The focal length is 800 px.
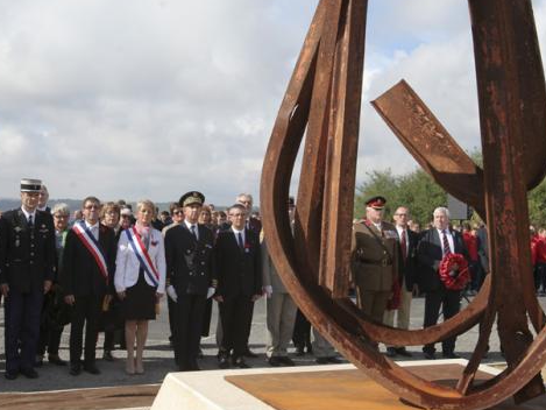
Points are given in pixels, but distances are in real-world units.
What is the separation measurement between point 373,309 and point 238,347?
63.3 inches

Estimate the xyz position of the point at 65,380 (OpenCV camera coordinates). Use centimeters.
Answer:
(-209, 176, 811)

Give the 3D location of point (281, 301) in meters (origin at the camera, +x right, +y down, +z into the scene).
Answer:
(0.09, 1.10, 9.20)

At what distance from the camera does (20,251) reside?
7.99 metres

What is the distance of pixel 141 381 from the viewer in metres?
8.12

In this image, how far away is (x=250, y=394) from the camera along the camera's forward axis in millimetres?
4554

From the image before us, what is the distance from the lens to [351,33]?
4.11 m

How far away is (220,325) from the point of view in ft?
31.2

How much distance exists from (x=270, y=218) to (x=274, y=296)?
4.85 m

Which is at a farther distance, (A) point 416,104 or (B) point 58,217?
(B) point 58,217

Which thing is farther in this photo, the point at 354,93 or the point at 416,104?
the point at 416,104

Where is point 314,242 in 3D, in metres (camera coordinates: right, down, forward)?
(0.24, 0.22, 4.62)

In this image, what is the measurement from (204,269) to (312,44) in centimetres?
447

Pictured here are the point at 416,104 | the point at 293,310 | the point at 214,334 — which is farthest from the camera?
the point at 214,334

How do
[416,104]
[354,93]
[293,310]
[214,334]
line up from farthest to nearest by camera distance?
[214,334], [293,310], [416,104], [354,93]

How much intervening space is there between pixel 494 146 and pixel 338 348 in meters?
1.36

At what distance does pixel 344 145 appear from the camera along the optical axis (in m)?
4.03

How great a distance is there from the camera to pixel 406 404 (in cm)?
438

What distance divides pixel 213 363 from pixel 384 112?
5.19m

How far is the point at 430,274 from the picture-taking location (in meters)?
10.2

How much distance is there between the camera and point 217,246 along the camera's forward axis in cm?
907

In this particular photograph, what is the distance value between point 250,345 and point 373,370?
6.70 m

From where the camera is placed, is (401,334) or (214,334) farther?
(214,334)
